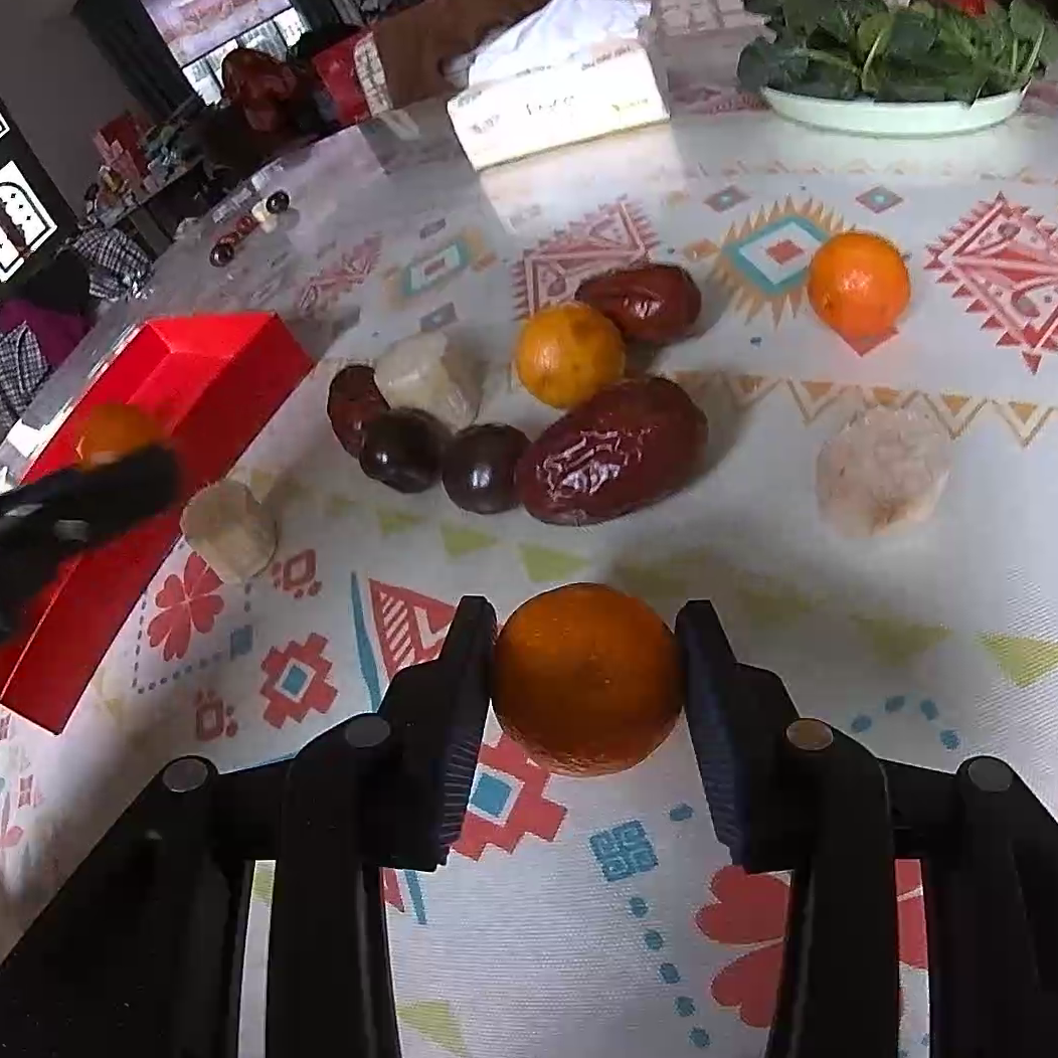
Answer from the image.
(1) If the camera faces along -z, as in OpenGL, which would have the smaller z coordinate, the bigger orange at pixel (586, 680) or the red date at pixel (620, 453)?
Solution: the red date
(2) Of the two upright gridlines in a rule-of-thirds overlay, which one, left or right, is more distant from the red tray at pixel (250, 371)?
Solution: right
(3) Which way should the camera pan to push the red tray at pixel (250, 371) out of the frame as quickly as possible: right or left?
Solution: right
